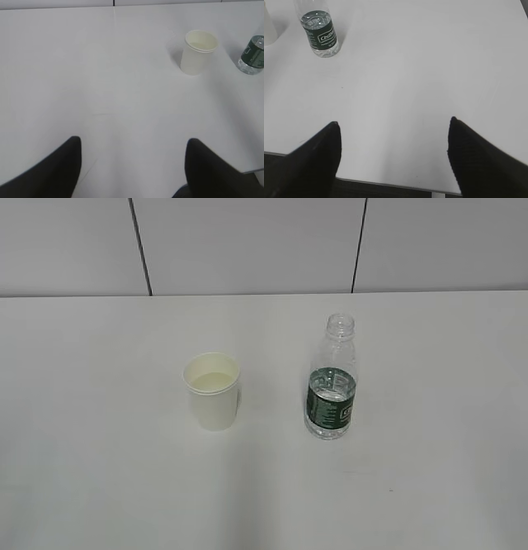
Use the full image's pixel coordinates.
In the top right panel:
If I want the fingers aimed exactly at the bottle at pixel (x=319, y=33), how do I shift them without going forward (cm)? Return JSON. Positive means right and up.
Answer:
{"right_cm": -13.9, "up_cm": 1.4}
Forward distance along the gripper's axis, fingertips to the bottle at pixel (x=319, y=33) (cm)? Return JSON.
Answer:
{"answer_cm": 30.6}
